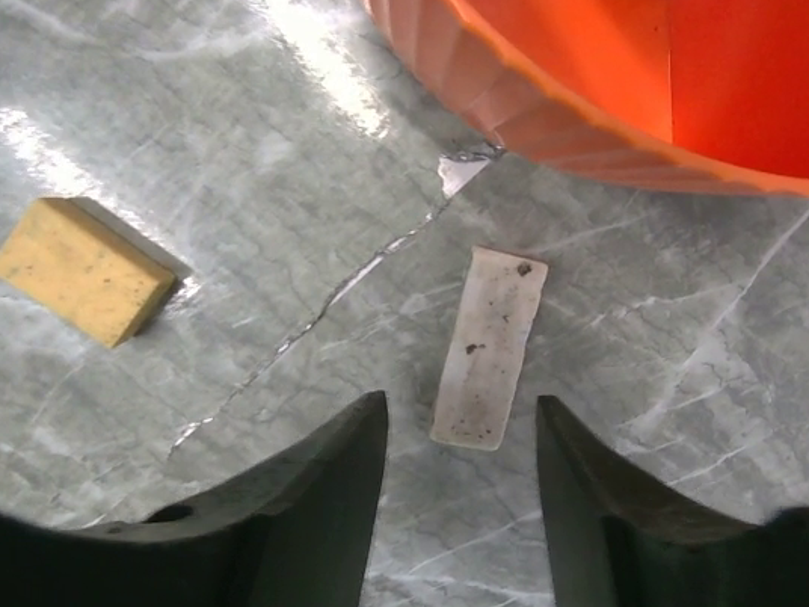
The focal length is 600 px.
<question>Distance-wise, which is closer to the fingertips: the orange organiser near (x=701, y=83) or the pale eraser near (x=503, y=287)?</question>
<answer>the pale eraser</answer>
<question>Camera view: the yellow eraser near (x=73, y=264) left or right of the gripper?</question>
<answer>left</answer>
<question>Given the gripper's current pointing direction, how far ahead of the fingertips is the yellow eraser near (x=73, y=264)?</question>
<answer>approx. 20 mm</answer>
